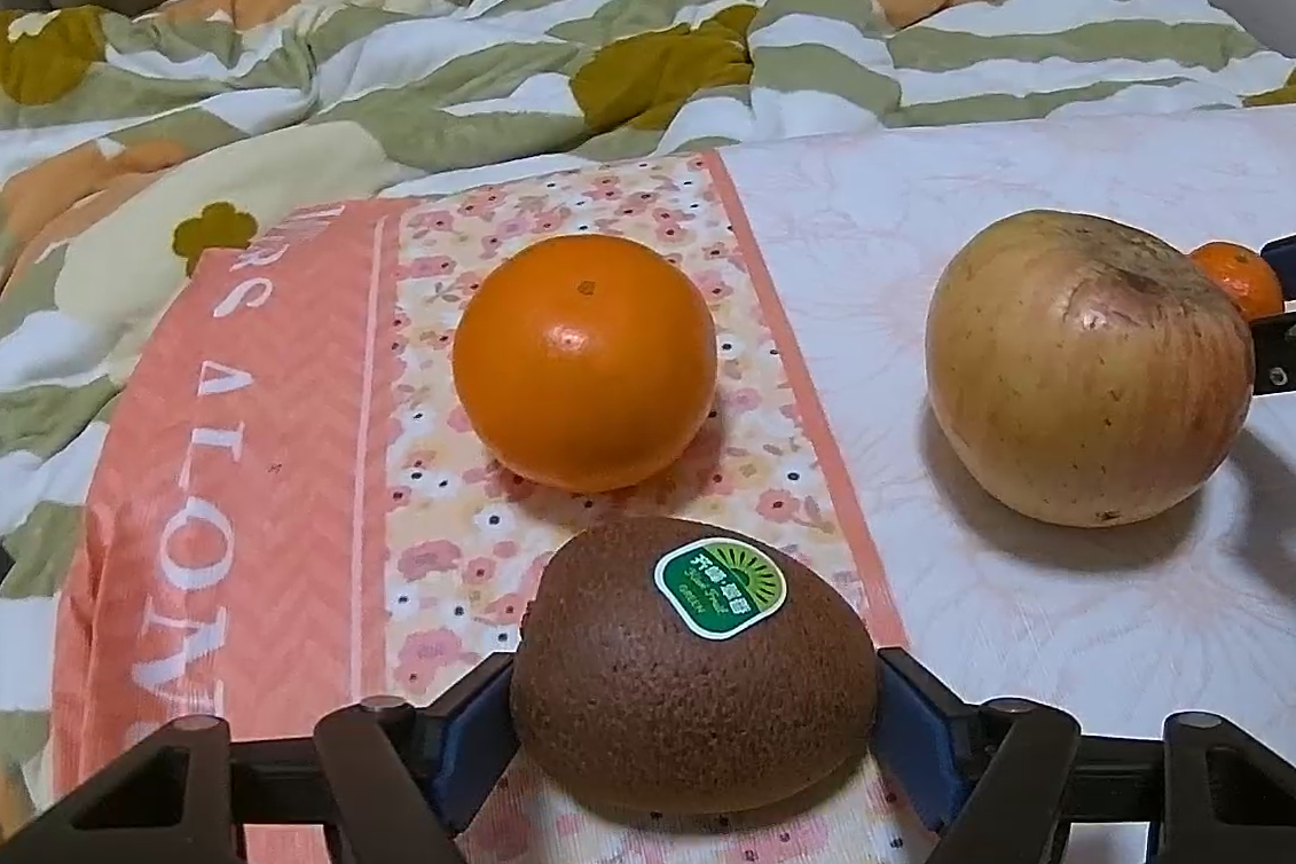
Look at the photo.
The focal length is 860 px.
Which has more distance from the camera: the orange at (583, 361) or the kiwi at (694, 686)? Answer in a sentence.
The orange is deeper.
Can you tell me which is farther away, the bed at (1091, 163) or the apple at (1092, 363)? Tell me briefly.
Probably the bed.
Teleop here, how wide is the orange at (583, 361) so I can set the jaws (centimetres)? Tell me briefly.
Around 6 centimeters across.
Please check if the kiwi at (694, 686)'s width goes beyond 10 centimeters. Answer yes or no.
no
